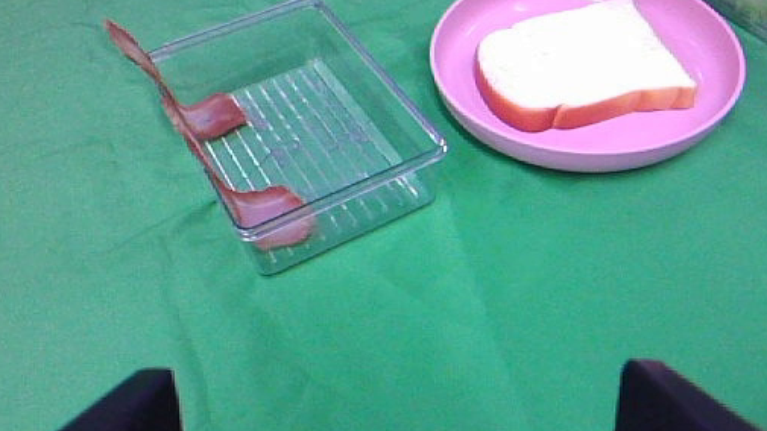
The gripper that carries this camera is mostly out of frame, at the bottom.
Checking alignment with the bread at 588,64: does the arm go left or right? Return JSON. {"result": "right"}
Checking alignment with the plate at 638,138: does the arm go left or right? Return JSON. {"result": "right"}
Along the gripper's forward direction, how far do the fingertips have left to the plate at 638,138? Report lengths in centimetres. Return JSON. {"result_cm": 38.0}
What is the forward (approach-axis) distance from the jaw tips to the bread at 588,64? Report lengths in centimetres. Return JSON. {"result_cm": 41.6}
